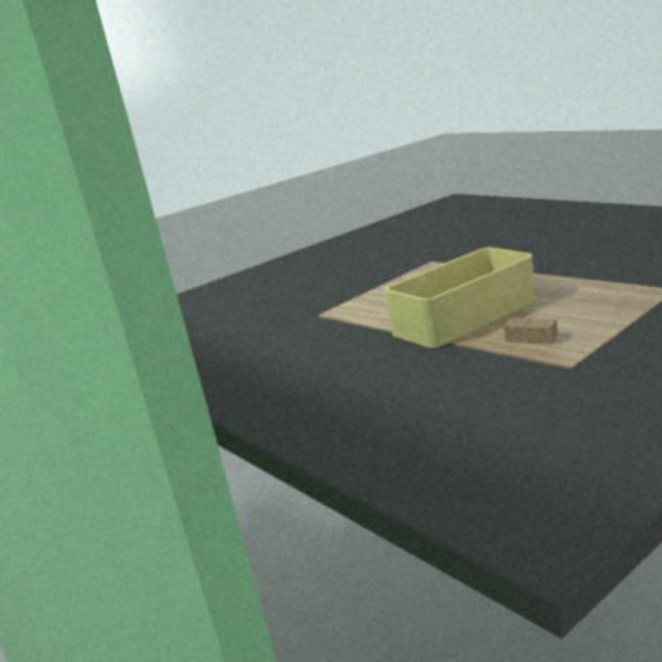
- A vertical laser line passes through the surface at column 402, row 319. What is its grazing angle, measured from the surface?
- 0 degrees.
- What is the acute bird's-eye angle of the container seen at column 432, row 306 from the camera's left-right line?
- 35 degrees.
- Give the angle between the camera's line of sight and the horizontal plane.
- 20 degrees.
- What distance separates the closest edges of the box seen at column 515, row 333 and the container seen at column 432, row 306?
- 0.045m.
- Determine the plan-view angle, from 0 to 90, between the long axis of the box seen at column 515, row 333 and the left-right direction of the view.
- 30 degrees.
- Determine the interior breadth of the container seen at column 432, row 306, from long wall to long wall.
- 0.075m.
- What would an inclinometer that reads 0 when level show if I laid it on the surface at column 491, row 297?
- 90 degrees.
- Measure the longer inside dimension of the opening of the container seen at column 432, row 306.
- 0.166m.
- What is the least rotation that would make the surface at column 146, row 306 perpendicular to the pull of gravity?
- 90 degrees.
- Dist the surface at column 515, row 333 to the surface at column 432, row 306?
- 0.092m.
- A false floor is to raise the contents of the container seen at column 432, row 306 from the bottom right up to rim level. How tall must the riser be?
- 0.053m.
